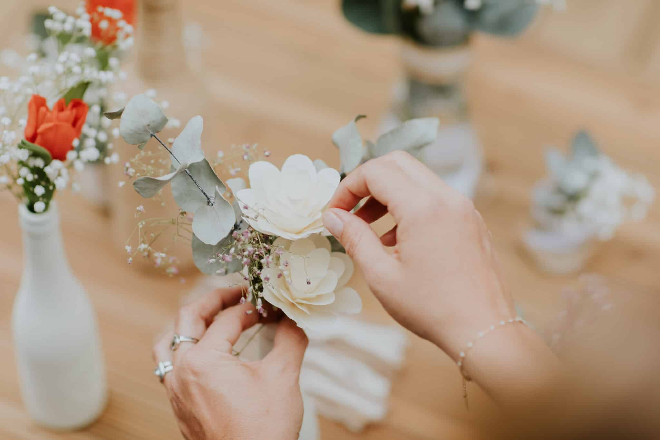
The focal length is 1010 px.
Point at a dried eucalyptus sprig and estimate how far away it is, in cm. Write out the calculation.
Pixel: (182, 168)
Edge pixels: (131, 100), (227, 235)
Size in pixels = sqrt((227 - 131)^2 + (235 - 100)^2) = 166 px
True size: about 11.2 cm
Depth = focal length * true size / size in pixels = 1010 * 11.2 / 166 = 68.1 cm
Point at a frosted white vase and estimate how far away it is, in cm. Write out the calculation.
Pixel: (55, 333)
Edge pixels: (37, 214), (69, 428)
Size in pixels = sqrt((69 - 37)^2 + (428 - 214)^2) = 216 px
True size: about 17.9 cm
Depth = focal length * true size / size in pixels = 1010 * 17.9 / 216 = 83.7 cm
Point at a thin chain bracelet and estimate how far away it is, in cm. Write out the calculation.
Pixel: (472, 344)
Edge pixels: (462, 398), (517, 316)
Size in pixels = sqrt((517 - 462)^2 + (398 - 316)^2) = 99 px
True size: about 6.6 cm
Depth = focal length * true size / size in pixels = 1010 * 6.6 / 99 = 67.3 cm
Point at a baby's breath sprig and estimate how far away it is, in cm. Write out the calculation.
Pixel: (153, 235)
Edge pixels: (127, 260), (189, 218)
Size in pixels = sqrt((189 - 127)^2 + (260 - 218)^2) = 75 px
True size: about 5.5 cm
Depth = focal length * true size / size in pixels = 1010 * 5.5 / 75 = 74.1 cm
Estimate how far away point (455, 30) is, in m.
1.028
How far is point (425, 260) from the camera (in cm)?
68.1
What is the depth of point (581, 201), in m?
1.059
